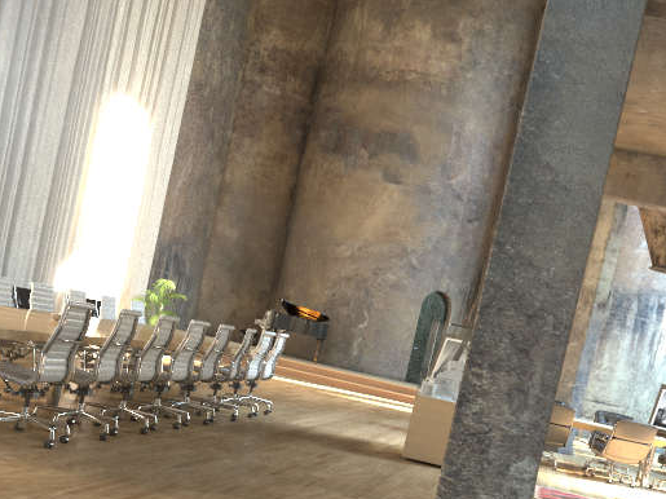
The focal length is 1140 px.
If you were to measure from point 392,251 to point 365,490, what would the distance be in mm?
18039

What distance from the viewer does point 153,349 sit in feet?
32.1

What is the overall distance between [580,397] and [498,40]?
11.5m

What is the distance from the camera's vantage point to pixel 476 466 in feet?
17.2

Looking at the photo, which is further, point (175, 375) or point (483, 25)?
point (483, 25)

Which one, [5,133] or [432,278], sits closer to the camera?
[5,133]

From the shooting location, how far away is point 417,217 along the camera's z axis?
88.5 ft

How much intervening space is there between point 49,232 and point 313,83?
38.7 ft

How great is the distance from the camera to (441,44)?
89.3 ft

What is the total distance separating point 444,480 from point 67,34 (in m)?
14.8

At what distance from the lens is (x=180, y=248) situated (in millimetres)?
25933

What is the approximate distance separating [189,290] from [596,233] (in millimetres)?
11286

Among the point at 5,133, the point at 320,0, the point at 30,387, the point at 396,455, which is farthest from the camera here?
the point at 320,0

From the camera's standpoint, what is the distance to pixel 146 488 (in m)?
7.00

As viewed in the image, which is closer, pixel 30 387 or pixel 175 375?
pixel 30 387

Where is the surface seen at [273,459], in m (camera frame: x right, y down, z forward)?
(-0.52, 1.81, 9.72)

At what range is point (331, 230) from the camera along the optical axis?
89.8ft

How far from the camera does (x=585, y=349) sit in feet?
61.1

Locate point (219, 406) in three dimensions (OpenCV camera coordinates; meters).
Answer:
(-1.31, 1.79, 12.96)

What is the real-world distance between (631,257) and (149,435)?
1827 cm

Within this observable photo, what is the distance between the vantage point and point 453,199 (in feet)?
89.4

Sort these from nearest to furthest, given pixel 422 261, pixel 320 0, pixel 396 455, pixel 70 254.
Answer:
pixel 396 455
pixel 70 254
pixel 422 261
pixel 320 0

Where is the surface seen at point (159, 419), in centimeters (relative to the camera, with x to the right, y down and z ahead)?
(-168, 164, 1095)
